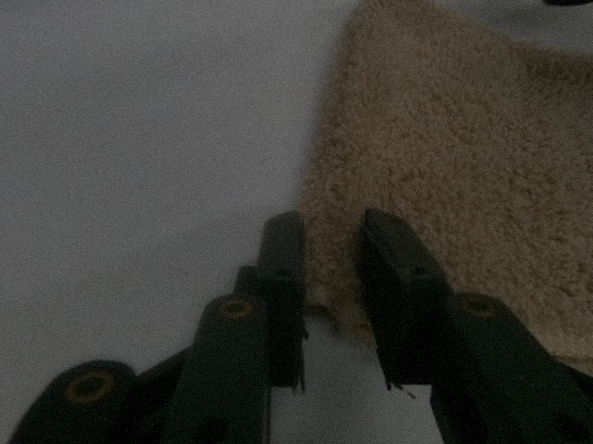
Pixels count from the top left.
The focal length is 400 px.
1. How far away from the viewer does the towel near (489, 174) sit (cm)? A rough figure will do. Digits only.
13
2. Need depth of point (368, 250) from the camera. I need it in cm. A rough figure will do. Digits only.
9
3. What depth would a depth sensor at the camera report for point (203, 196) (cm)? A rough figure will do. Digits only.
12
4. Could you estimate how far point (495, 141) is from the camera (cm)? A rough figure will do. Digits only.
14
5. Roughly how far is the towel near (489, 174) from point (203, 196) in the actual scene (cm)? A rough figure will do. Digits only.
9
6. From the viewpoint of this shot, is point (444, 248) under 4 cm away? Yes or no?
no
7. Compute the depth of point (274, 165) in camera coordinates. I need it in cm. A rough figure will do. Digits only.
13
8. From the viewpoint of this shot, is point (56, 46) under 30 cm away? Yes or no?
yes
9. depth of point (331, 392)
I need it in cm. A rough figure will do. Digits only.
10
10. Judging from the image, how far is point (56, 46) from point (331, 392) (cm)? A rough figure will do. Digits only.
13
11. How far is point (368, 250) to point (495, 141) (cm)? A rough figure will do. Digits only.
8
